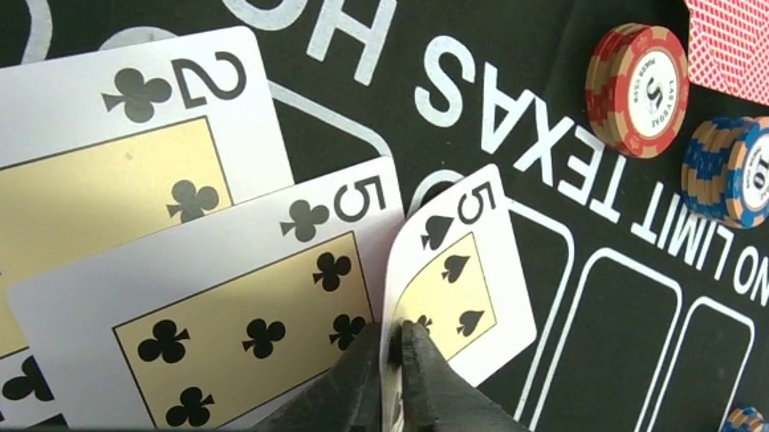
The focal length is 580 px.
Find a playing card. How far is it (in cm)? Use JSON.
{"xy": [190, 324], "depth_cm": 12.4}
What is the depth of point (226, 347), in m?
0.129
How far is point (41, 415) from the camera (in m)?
0.111
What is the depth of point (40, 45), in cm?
9.9
